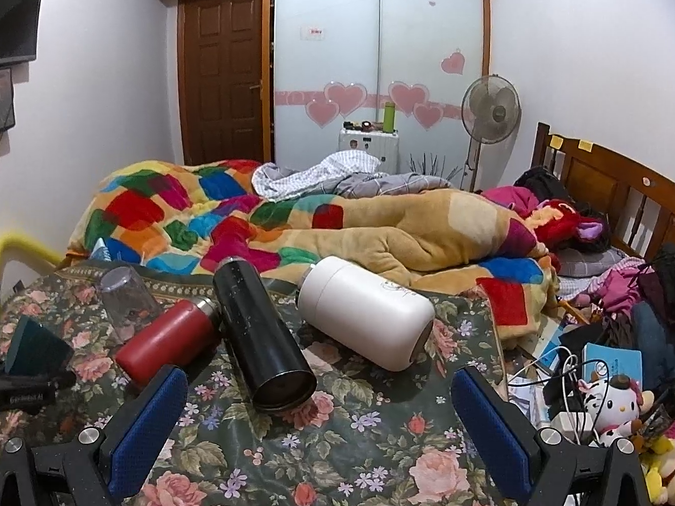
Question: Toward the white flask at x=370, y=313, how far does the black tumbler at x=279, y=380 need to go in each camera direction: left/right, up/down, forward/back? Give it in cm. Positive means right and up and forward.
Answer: (8.0, 5.1, 4.0)

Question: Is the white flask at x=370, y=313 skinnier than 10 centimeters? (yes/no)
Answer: yes

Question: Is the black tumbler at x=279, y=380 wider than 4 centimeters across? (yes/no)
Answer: yes

